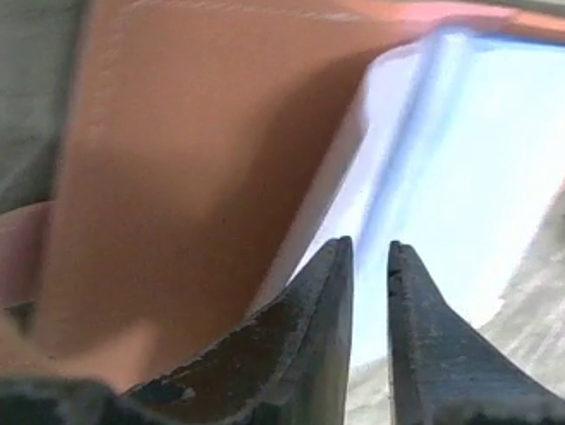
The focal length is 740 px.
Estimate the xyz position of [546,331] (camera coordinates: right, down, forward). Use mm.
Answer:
(116, 52, 315)

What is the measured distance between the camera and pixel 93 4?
0.363 feet

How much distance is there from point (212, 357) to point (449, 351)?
0.093ft

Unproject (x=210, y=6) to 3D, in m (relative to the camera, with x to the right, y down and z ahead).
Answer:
(-0.011, -0.033, 0.119)

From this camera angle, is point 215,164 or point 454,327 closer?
point 454,327

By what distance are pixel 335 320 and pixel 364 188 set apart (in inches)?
2.39

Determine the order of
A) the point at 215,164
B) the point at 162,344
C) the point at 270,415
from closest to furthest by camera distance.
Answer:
the point at 270,415
the point at 215,164
the point at 162,344

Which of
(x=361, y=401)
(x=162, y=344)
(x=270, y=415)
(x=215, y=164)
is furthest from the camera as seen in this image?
(x=361, y=401)

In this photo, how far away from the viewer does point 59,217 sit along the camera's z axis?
129mm

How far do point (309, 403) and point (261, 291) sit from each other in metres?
0.089

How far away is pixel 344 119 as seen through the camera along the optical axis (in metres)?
0.152

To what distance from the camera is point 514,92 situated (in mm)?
172

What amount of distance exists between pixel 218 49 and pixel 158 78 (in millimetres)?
11

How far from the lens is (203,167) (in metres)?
0.139

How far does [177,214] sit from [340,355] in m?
0.044

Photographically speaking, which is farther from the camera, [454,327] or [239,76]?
[239,76]

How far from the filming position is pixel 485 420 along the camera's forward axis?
1.30 inches

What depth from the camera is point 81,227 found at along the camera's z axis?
0.132 m

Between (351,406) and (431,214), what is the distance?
0.282 ft

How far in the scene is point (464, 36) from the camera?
153 mm

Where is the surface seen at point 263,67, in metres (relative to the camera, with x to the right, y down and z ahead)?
(-0.003, -0.026, 0.133)

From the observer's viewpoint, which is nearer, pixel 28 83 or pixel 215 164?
pixel 28 83

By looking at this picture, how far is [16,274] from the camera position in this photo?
0.132 meters
